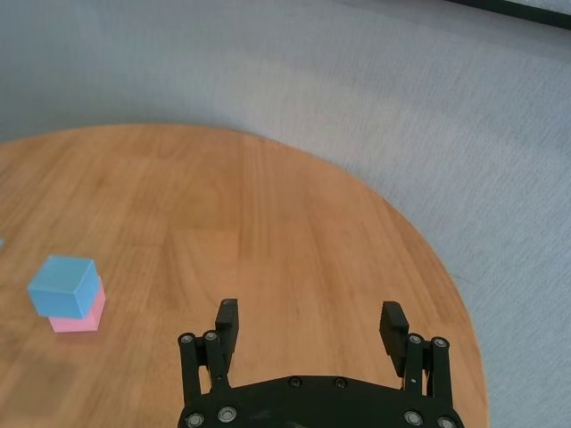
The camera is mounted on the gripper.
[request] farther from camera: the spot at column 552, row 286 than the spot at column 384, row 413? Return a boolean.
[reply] True
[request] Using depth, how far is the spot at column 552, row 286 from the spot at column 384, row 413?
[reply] Around 54.3 cm
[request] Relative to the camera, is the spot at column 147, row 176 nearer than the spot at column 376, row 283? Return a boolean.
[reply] False
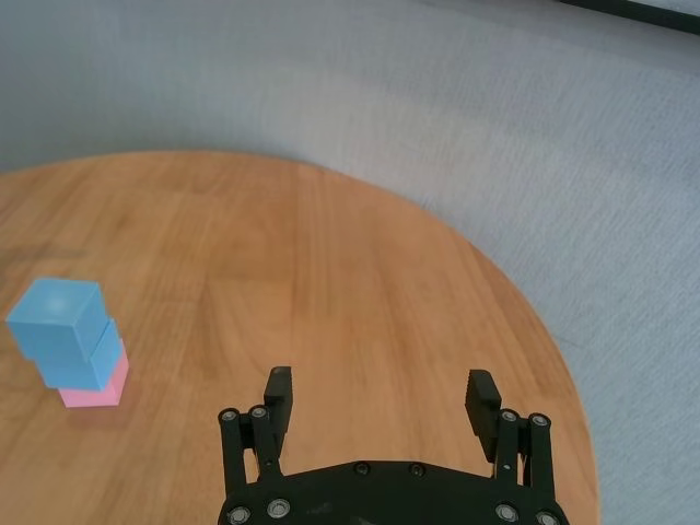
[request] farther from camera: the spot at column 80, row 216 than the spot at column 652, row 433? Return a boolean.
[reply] False
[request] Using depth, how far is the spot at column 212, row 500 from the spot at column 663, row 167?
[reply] Around 47.8 cm
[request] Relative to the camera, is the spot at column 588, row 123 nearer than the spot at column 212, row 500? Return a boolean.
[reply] False
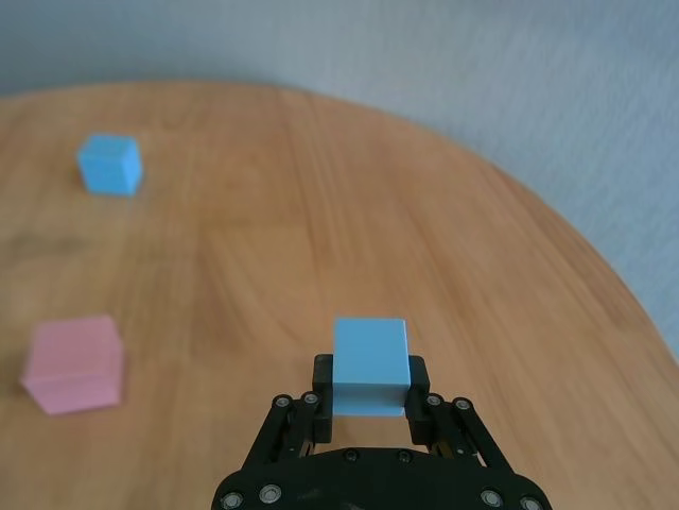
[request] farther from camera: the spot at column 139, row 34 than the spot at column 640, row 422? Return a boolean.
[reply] True
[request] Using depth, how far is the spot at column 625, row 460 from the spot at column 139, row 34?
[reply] Around 61.1 cm
